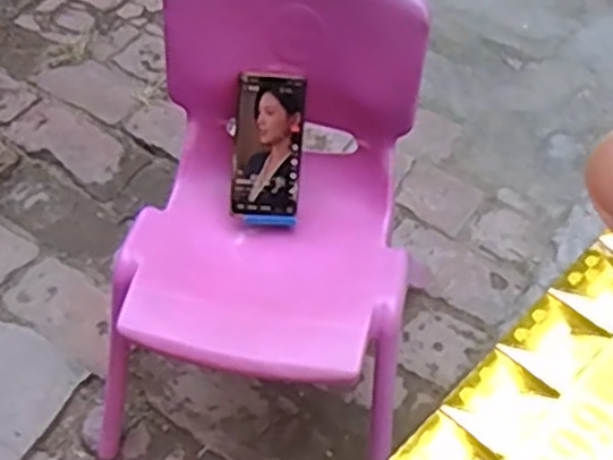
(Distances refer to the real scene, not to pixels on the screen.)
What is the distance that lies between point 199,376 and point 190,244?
0.760 feet

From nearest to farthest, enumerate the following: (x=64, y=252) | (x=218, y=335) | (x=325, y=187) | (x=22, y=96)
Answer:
(x=218, y=335) < (x=325, y=187) < (x=64, y=252) < (x=22, y=96)

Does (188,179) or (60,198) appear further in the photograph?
(60,198)

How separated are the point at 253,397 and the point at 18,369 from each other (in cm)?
30.6

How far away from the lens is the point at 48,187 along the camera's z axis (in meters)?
1.253

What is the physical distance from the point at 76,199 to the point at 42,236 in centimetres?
8.0

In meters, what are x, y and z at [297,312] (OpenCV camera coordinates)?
(-0.010, 0.085, 0.822)

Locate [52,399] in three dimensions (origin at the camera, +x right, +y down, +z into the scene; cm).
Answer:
(-31.9, 21.2, 99.5)

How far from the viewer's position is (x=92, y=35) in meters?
1.454

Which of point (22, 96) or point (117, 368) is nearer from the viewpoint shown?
point (117, 368)

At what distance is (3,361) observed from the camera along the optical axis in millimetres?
1047

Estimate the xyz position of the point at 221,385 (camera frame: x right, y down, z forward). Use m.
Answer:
(-0.110, 0.200, 1.025)

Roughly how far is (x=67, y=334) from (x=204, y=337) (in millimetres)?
345

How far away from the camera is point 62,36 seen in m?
1.460

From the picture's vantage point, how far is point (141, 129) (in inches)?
51.74

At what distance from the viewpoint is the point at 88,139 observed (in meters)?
1.299

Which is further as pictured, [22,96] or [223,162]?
[22,96]

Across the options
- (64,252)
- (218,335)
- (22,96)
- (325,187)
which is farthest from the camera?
(22,96)

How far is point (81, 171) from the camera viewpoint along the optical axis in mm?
1269

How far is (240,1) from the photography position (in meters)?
0.809

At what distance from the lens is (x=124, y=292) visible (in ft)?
2.717

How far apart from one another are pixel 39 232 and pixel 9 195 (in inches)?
3.52

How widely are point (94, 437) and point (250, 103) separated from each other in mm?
466
